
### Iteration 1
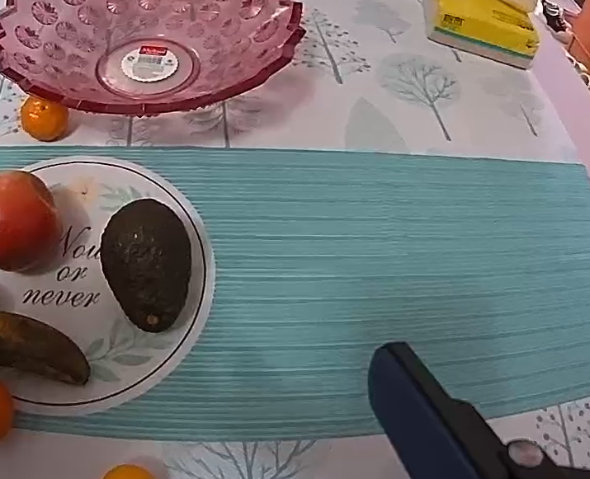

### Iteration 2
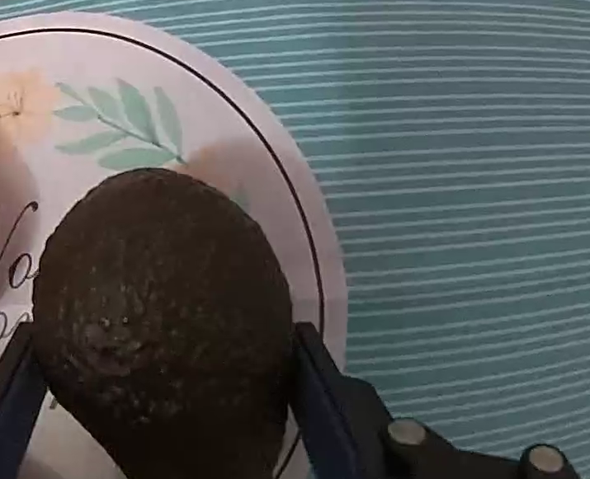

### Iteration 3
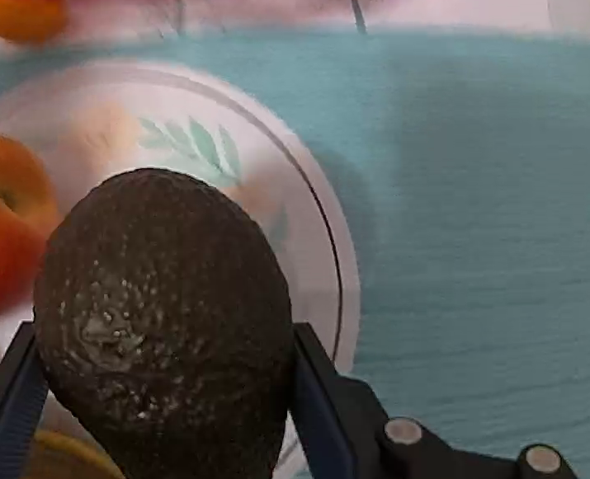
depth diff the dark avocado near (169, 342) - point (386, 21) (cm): -12
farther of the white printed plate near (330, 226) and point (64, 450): white printed plate near (330, 226)
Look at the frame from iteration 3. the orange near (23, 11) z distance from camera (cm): 18
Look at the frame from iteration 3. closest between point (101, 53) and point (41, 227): point (41, 227)
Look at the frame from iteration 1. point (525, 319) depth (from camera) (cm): 37
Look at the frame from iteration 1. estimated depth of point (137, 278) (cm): 28
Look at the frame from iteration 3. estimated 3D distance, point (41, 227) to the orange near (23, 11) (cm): 10
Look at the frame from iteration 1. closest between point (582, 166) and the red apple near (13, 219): red apple near (13, 219)
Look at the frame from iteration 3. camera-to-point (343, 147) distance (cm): 20
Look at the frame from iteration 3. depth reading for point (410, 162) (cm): 19
